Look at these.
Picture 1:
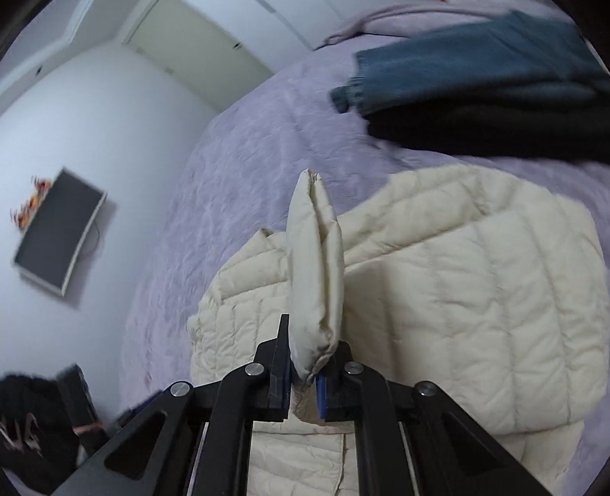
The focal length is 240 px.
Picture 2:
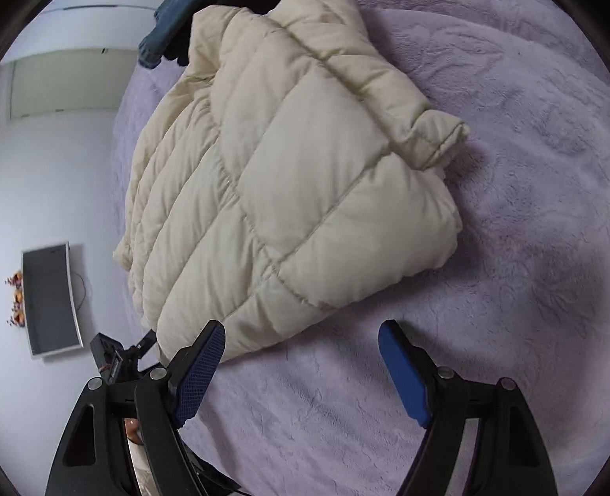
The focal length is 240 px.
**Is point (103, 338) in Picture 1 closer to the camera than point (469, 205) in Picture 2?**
no

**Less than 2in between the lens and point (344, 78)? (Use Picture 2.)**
no

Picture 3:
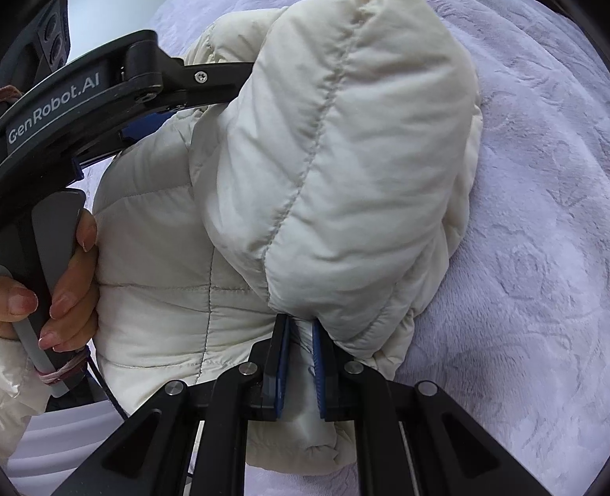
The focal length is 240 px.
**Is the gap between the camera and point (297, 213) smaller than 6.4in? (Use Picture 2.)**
yes

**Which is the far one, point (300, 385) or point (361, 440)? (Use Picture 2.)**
point (300, 385)

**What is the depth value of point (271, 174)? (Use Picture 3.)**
3.2in

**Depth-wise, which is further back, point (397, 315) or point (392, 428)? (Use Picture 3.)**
point (397, 315)

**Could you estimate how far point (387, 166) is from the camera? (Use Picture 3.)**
2.5in

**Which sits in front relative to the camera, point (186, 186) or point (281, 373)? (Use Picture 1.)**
point (281, 373)

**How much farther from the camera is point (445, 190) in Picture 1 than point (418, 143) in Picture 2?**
4.0in

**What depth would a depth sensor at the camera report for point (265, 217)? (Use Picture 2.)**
4.2in

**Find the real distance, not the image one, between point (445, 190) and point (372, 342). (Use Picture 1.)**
5.4in

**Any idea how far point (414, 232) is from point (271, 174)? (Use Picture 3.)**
2.0in

